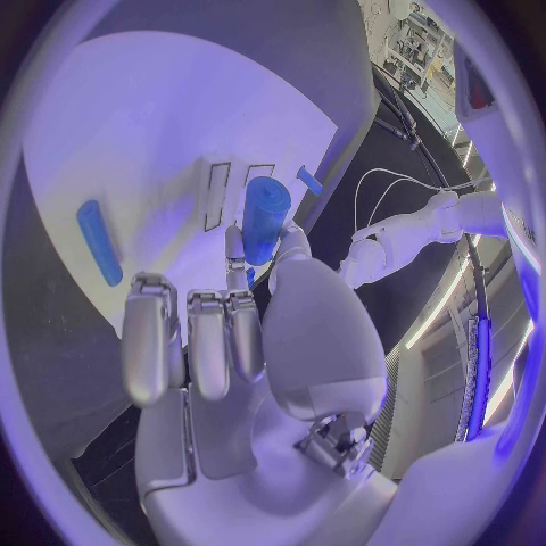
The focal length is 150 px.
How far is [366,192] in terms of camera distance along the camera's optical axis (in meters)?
0.58

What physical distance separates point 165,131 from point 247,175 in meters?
0.08

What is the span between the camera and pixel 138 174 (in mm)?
67

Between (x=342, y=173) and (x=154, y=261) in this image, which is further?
(x=342, y=173)

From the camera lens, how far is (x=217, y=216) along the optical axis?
0.14 meters

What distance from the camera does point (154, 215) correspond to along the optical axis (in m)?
0.09

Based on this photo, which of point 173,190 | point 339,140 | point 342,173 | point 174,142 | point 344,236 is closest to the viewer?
point 174,142

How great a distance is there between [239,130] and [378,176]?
700mm

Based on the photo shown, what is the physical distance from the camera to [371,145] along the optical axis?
49.2cm

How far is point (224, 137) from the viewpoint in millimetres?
100

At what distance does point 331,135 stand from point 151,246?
329 mm

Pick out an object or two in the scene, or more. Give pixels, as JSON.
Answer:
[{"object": "blue cylinder", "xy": [263, 222]}, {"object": "blue bar", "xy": [98, 241]}]

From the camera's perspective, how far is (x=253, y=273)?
362 millimetres

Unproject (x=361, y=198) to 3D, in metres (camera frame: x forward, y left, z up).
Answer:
(0.603, -0.432, 0.273)

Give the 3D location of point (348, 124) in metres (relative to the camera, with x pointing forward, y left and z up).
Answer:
(0.271, -0.193, 0.282)

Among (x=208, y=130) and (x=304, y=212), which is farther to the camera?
(x=304, y=212)

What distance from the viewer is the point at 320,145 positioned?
231 millimetres

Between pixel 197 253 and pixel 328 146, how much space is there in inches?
11.70
